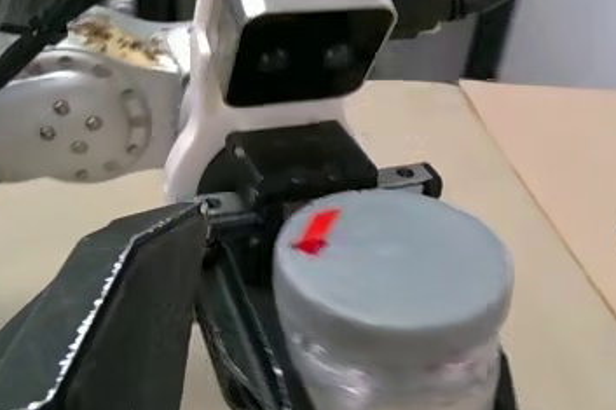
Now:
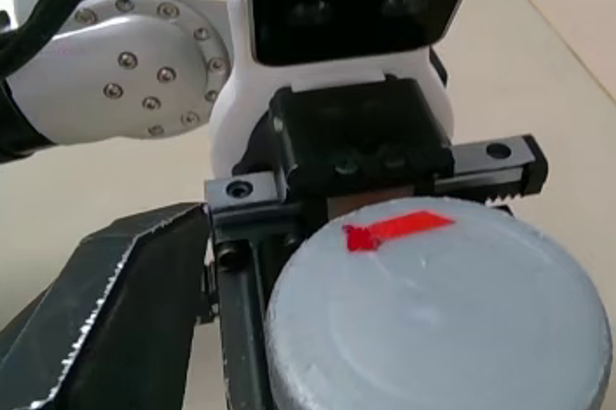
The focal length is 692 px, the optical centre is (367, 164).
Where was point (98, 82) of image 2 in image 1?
[35, 125]
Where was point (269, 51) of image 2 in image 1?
moved
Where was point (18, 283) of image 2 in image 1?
out of view
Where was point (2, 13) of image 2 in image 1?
out of view
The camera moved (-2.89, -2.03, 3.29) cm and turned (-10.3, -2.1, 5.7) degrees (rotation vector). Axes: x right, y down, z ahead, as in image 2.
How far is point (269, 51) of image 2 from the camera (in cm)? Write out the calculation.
In image 1: it moved, so can't triangulate
Estimated depth ≈ 13.9 cm
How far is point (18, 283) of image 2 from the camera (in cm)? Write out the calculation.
In image 1: out of view, so can't triangulate
Estimated depth ≈ 33.4 cm
